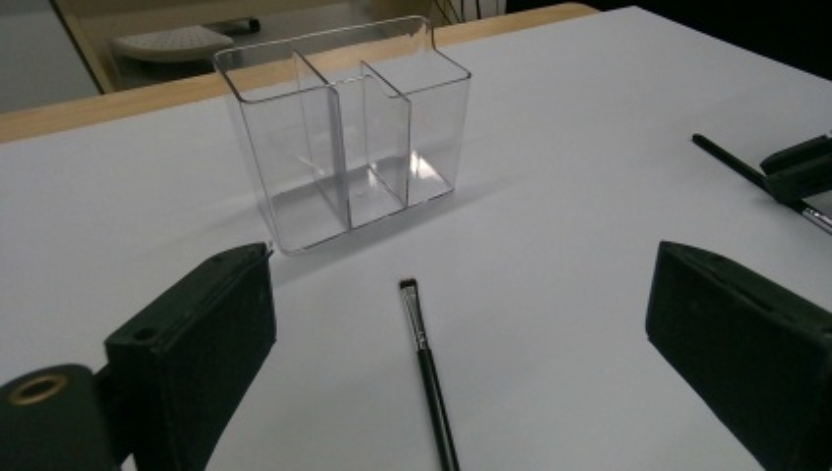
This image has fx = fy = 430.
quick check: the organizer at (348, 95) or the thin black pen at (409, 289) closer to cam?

the organizer

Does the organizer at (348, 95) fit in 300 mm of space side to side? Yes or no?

yes

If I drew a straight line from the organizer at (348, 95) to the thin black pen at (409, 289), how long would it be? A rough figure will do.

108 mm

